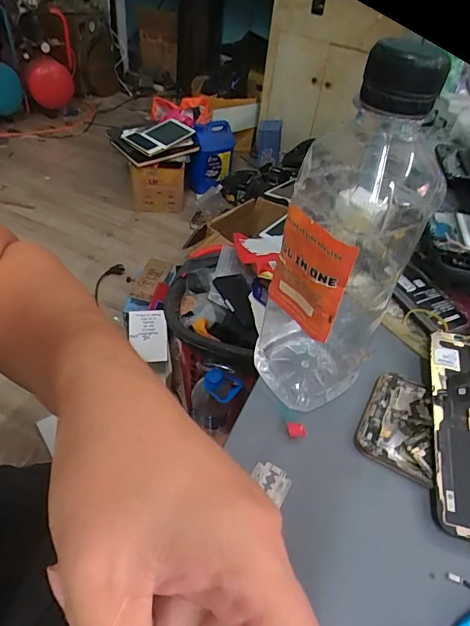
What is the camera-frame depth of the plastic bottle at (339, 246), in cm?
22.4
